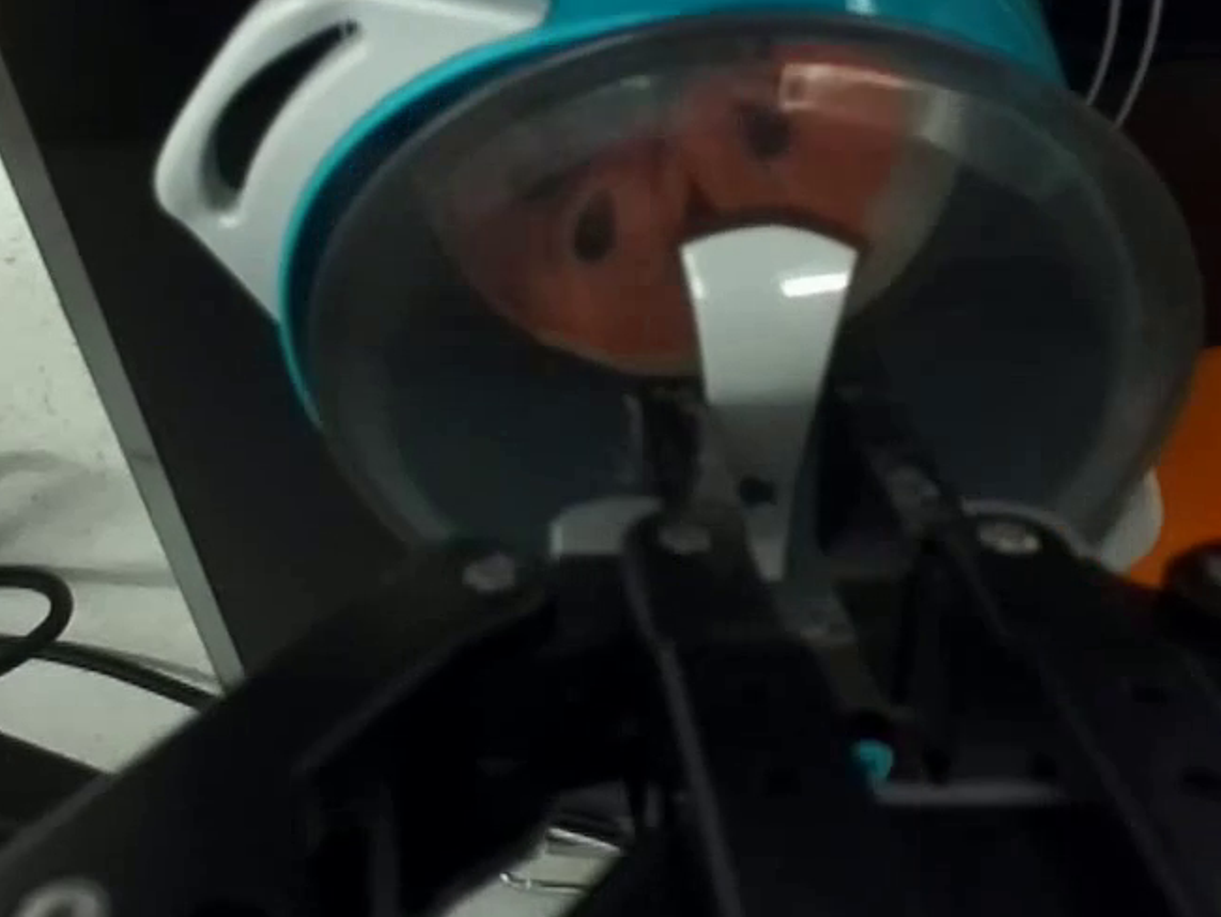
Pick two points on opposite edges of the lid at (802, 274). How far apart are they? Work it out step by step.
Actual span ≈ 11.3 cm
Edges: (296, 298), (1191, 256)
Apparent span = √((1191 − 296)² + (298 − 256)²) = 896 px
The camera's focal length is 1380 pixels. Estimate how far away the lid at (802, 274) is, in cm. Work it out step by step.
Depth = focal length × actual span ÷ apparent span = 1380 × 11.3 ÷ 896 = 17.4 cm
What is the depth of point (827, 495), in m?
0.170
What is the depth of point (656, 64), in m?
0.155
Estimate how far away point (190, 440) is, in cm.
34.4
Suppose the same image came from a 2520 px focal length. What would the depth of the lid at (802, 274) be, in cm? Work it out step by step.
Depth = focal length × actual span ÷ apparent span = 2520 × 11.3 ÷ 896 = 31.8 cm
